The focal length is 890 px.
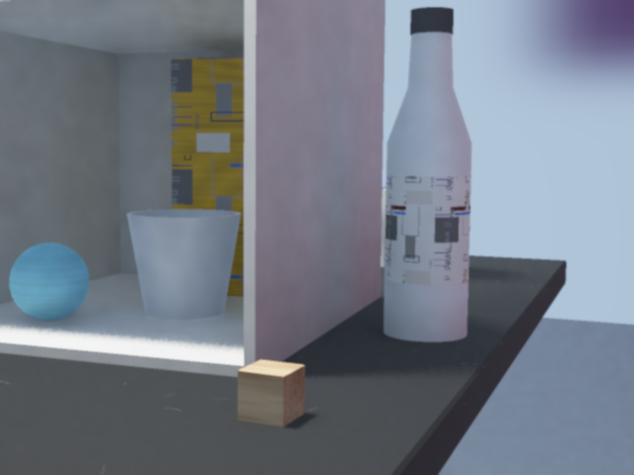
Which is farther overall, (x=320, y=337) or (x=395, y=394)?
(x=320, y=337)

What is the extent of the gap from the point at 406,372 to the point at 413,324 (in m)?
0.09

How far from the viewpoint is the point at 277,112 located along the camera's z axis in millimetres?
535

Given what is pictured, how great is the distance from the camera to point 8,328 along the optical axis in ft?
2.02

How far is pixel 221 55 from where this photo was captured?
0.83 meters

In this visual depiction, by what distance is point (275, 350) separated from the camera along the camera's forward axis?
1.800 feet

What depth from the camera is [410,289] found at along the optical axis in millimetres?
622

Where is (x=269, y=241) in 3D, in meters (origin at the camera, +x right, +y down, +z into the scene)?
(-0.028, 0.003, 0.531)

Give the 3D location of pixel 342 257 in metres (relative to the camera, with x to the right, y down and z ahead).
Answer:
(0.019, 0.016, 0.682)

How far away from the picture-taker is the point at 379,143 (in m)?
0.78

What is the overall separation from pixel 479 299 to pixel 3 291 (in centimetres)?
40.9

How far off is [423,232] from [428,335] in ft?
0.24

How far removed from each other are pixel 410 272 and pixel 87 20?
0.960ft

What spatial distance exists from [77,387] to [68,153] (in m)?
0.35

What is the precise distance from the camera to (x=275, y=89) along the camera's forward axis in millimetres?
530

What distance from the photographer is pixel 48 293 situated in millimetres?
616

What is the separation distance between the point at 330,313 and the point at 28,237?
0.27 metres

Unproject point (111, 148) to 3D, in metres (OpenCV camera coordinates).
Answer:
(-0.201, -0.087, 0.859)

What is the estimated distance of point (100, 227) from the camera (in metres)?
0.85
